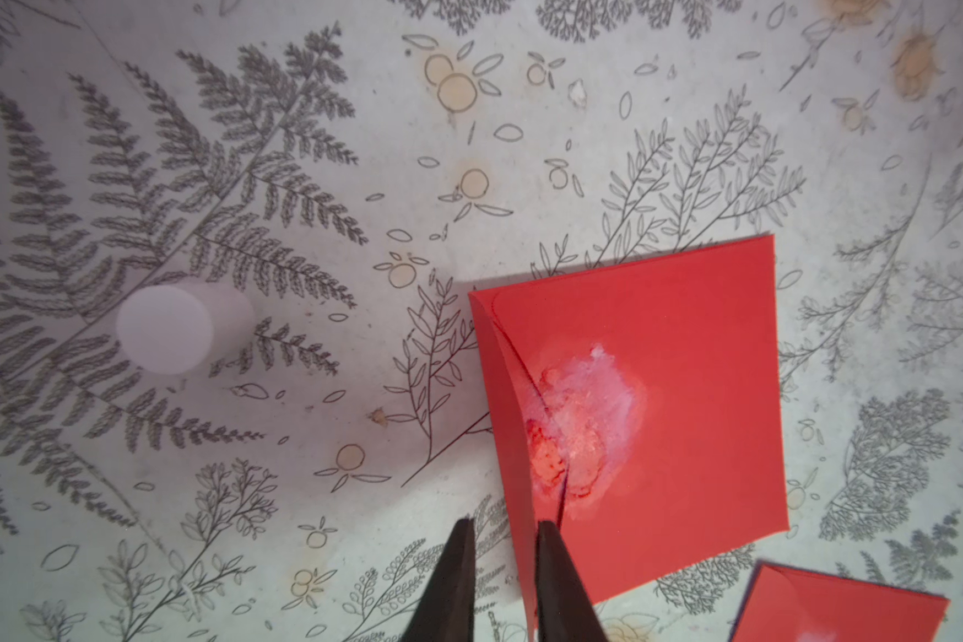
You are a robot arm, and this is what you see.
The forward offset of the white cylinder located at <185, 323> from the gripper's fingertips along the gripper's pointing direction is 13 mm.
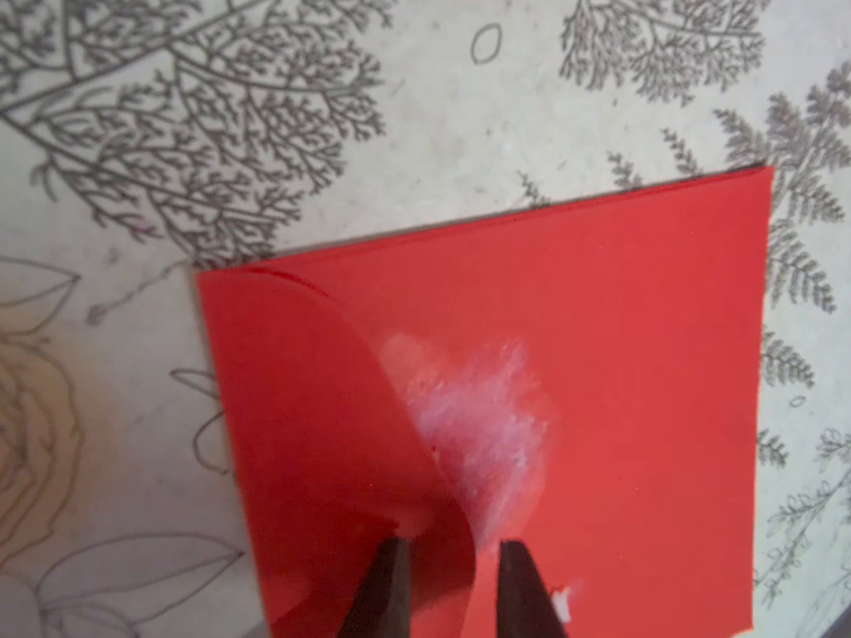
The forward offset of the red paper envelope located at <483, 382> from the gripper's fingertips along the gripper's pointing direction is 13 mm.
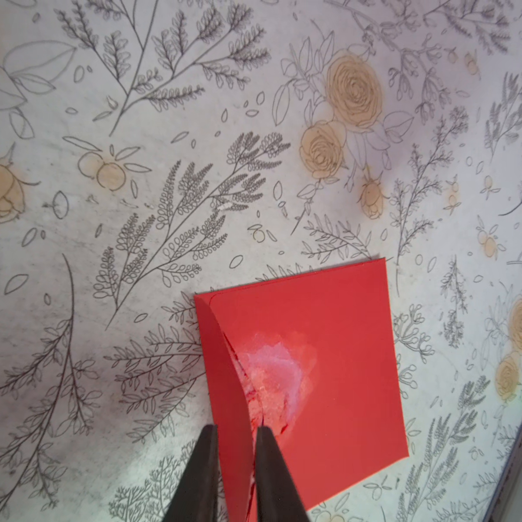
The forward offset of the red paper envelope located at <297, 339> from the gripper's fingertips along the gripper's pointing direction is 46 mm.
